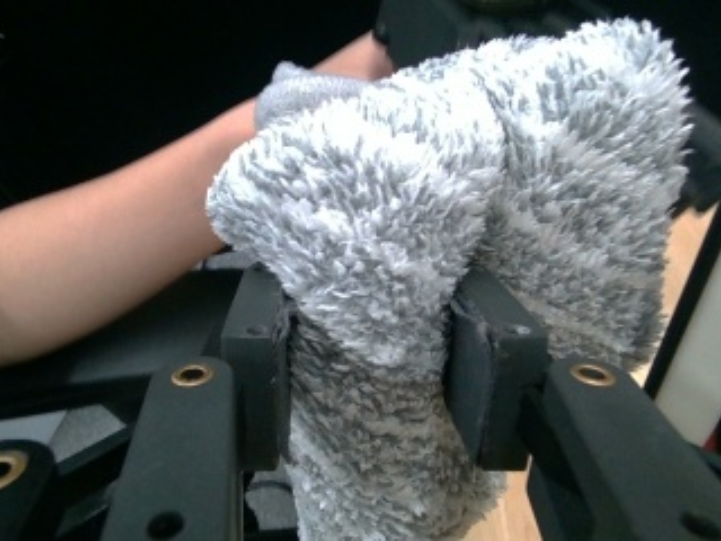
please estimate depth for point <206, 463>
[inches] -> 2.1 inches.
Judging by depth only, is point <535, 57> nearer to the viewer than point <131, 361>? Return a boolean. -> True
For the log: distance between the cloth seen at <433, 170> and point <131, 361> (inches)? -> 10.3 inches.
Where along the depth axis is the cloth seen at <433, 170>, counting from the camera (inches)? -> 3.1 inches.
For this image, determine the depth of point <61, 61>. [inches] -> 37.8 inches.
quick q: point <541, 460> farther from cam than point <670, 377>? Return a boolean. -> False
